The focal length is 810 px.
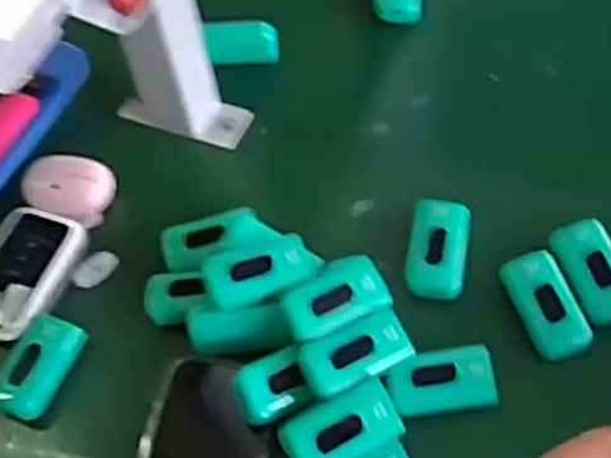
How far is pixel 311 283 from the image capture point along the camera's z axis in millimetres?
515

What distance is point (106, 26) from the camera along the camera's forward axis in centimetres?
41.9

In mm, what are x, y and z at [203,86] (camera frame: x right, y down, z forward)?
(-78, -110, 628)

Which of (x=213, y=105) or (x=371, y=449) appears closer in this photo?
(x=371, y=449)

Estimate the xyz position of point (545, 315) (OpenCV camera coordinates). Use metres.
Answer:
(0.155, 0.056, 0.516)

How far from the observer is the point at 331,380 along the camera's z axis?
48.2 cm

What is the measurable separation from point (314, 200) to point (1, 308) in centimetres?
33.4

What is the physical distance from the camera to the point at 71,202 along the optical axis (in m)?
0.612

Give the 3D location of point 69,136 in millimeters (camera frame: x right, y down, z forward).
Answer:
(-223, -88, 777)

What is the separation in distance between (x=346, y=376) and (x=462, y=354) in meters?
0.080

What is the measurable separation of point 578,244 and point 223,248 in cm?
23.7

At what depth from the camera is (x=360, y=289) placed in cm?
51.1

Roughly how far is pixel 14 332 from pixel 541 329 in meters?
0.350

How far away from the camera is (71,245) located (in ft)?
1.933

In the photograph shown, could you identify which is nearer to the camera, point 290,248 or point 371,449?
point 371,449

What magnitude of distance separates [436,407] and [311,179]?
14.31 inches

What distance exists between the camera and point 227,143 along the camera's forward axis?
64.2 cm

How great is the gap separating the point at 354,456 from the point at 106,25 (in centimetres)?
27.5

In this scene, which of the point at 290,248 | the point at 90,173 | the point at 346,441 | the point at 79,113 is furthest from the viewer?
the point at 79,113

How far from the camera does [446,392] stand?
497 mm

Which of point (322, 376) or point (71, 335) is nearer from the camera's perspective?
point (322, 376)

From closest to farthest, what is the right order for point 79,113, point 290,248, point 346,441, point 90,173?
point 346,441 < point 290,248 < point 90,173 < point 79,113

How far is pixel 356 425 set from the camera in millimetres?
462
